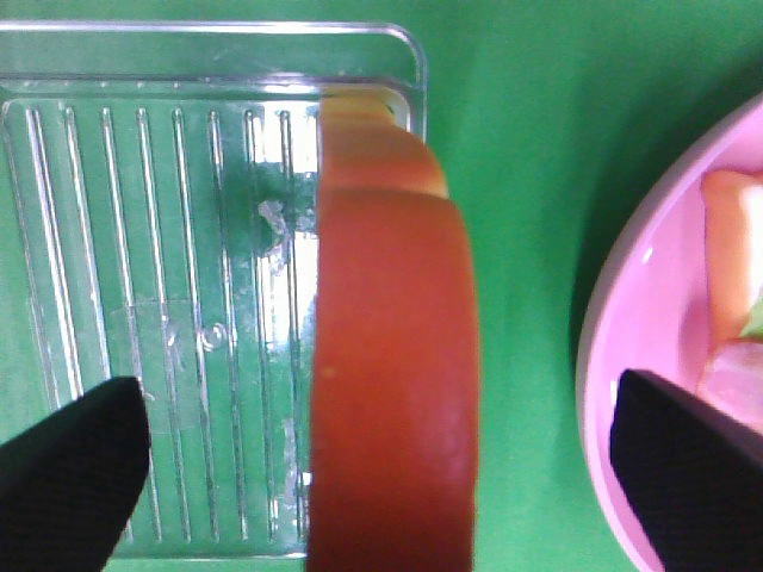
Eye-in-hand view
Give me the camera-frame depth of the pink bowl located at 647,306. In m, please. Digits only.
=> 0.199
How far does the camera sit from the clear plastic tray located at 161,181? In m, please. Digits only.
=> 0.190
